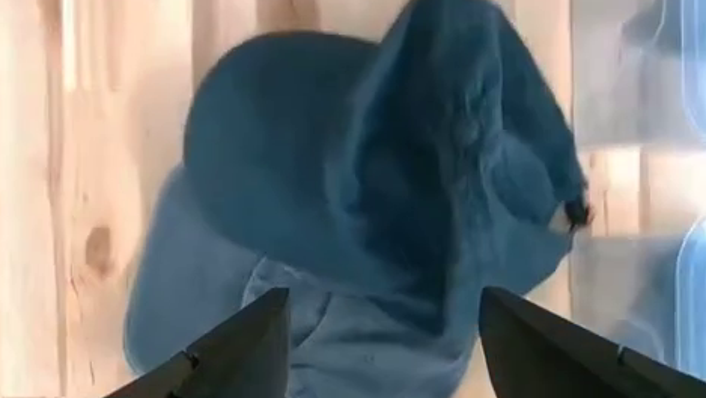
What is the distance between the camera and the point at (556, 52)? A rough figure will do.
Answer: Around 0.35 m.
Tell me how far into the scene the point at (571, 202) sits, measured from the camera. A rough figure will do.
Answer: It's about 0.33 m away.
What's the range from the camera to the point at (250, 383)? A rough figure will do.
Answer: 0.07 m, roughly.
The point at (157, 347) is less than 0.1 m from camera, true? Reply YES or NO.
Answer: NO.
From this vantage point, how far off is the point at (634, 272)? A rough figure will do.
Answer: Roughly 0.34 m from the viewpoint.
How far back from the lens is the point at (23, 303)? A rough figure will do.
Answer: Its depth is about 0.33 m.
